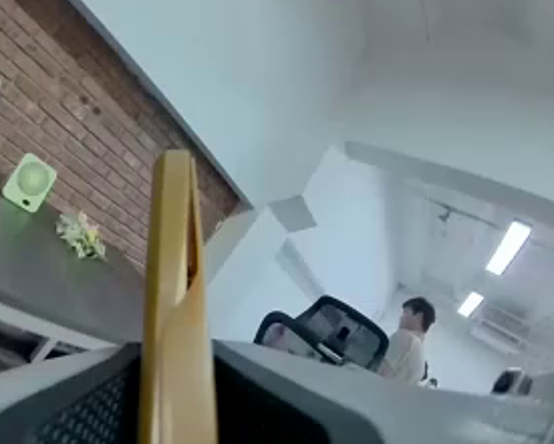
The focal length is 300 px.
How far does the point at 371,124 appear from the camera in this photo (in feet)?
6.463

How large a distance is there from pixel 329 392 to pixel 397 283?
728.5 centimetres

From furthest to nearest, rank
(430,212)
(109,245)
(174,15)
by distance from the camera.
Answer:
(430,212), (109,245), (174,15)

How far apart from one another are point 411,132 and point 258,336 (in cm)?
147.1

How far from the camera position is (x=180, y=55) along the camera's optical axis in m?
1.106

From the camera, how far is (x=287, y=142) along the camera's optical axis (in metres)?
1.882

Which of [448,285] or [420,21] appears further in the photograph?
[448,285]

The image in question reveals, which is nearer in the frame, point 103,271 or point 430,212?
point 103,271

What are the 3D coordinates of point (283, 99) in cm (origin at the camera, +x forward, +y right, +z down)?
(171.8, 5.8, -70.2)

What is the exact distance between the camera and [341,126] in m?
2.044

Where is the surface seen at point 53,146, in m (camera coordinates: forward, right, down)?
(0.938, -0.854, -0.293)

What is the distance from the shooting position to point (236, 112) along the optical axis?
4.819 ft

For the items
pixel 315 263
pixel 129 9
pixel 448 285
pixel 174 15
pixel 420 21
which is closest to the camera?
pixel 129 9

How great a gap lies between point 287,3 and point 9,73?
144.2cm

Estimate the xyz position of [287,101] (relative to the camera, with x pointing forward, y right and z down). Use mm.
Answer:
(1751, 82, -702)

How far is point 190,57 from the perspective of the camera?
3.764 ft

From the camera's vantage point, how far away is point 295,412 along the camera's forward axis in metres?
0.074

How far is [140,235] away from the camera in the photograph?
4.735 feet

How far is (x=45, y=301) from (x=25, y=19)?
1.002m

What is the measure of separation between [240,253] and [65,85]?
4.300ft

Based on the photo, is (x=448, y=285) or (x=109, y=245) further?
(x=448, y=285)

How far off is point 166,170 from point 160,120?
4.425ft

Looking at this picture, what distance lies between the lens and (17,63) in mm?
713
